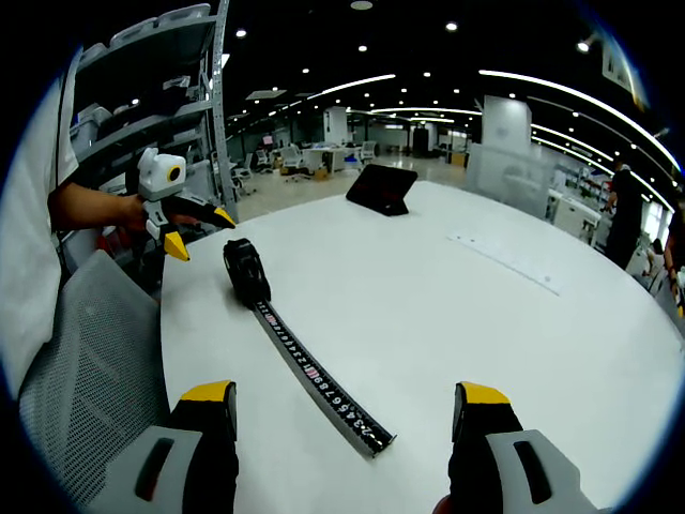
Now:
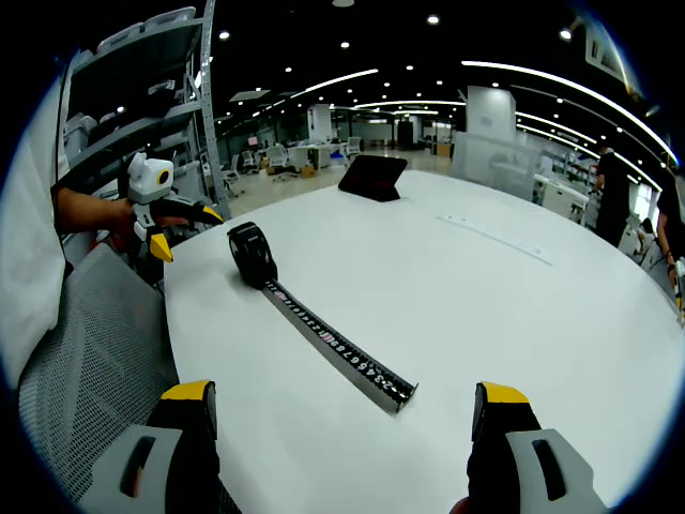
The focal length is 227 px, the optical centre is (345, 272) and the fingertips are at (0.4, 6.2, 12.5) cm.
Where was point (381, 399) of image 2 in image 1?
[358, 444]
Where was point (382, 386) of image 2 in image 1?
[361, 431]
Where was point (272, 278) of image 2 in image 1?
[264, 299]
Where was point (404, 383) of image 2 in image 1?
[383, 431]
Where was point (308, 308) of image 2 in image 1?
[297, 337]
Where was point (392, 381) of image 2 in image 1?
[371, 427]
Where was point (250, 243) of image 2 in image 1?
[242, 263]
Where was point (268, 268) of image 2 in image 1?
[260, 287]
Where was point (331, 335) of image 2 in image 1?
[316, 371]
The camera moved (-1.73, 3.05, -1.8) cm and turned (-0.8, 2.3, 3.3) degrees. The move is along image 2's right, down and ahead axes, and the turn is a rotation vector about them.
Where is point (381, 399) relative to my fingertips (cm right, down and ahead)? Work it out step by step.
Same point in image 1: (358, 444)
Lens distortion: too large to triangulate
Estimated depth ≈ 17.2 cm
Right of the camera ≈ 3.1 cm
Down from the camera ≈ 11.0 cm
Offset = (right, down, depth) - fingertips = (3.1, 11.0, 17.2) - (0.4, 6.2, 12.5) = (2.7, 4.8, 4.7) cm
Between the fingers? no
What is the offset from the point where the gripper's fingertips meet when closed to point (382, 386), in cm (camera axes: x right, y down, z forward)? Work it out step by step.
Same point in image 1: (361, 431)
Lens distortion: too large to triangulate
Estimated depth ≈ 17.5 cm
Right of the camera ≈ 3.2 cm
Down from the camera ≈ 9.7 cm
Offset = (right, down, depth) - fingertips = (3.2, 9.7, 17.5) - (0.4, 6.2, 12.5) = (2.8, 3.5, 5.0) cm
Between the fingers? no
